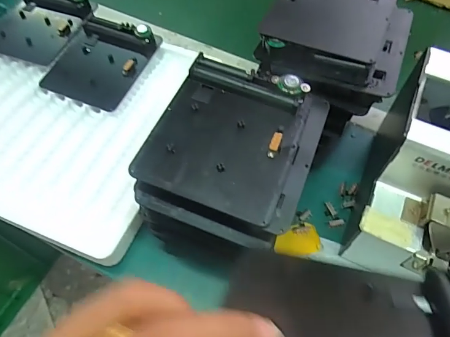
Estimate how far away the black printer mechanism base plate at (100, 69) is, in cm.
47.6
